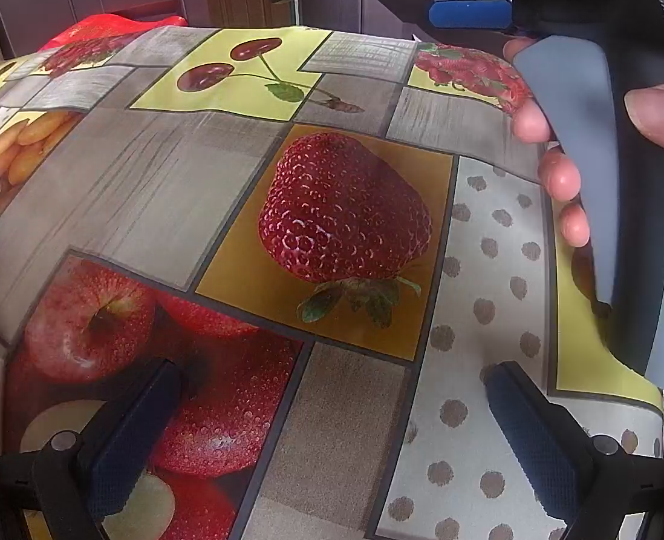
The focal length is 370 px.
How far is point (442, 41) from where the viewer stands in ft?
1.46

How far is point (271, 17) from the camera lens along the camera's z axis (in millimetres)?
365

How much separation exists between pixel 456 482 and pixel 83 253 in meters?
0.17

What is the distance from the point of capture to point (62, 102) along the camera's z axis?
21.9 cm

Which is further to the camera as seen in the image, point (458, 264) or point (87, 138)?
point (87, 138)

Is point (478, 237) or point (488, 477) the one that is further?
point (478, 237)

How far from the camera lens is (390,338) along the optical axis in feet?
0.39

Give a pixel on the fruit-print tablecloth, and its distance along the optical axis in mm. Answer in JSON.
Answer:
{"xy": [338, 473], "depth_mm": 96}

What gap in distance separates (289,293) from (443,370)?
0.06 metres

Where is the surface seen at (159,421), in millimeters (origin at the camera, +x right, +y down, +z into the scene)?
(-49, 43, 91)

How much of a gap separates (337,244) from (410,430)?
71 mm

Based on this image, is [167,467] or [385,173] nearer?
[167,467]

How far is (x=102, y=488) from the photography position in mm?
58

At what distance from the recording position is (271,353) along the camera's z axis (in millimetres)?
117

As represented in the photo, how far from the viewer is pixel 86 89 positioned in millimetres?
224

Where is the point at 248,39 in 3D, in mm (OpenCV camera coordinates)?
(-66, -182, 249)

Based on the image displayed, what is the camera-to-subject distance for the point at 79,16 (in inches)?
20.95

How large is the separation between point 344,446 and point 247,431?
29 mm
